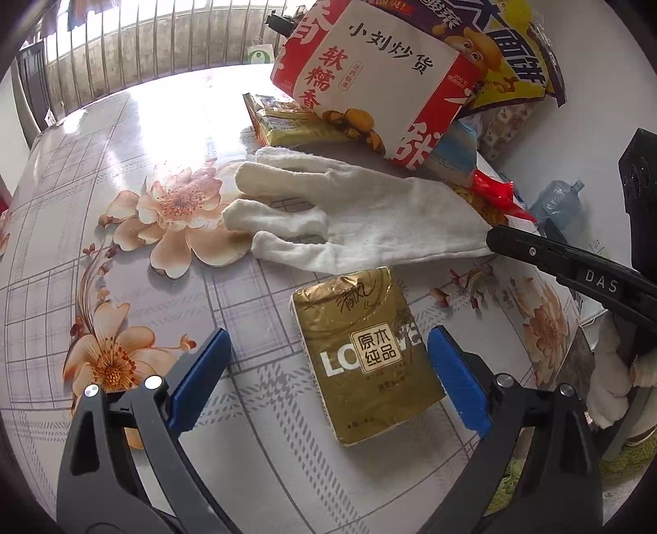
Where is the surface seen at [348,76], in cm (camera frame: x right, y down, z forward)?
(1.6, -16.3, 18.0)

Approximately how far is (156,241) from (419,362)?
0.168 m

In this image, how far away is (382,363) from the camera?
0.104m

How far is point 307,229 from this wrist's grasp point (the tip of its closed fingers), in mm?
66

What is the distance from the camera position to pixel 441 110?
0.578ft

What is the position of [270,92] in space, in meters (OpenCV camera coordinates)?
(-0.088, -0.244, 0.300)

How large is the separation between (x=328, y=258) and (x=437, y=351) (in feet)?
0.270

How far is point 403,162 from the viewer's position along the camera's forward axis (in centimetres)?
20.6

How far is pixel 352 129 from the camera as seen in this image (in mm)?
206

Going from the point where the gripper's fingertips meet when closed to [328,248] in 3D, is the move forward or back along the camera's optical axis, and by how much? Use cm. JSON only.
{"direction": "forward", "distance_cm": 2.5}

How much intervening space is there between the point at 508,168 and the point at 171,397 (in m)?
1.943

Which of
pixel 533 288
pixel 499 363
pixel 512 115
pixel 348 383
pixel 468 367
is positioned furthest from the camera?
pixel 512 115

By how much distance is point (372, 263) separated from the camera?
154 millimetres

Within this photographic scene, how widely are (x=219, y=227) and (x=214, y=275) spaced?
34mm

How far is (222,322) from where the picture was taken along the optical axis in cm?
12.1

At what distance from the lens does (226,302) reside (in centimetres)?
12.7

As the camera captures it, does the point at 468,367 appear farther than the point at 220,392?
No

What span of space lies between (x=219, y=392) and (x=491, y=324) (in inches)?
7.39

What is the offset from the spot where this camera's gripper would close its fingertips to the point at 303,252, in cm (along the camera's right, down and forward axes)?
(-1.6, -4.0, 1.9)

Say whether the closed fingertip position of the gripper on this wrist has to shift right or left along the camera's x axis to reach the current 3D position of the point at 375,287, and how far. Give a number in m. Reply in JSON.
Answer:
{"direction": "right", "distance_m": 0.022}

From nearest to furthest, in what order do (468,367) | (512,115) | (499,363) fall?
(468,367)
(499,363)
(512,115)

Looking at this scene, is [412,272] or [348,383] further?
[412,272]

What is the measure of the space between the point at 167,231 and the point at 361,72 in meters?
0.202

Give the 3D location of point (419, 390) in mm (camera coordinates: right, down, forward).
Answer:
(41, 59, 100)

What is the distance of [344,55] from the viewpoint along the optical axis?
0.558 feet

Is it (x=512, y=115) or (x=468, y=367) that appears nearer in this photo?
(x=468, y=367)

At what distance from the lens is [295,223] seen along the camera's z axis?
6.37 inches
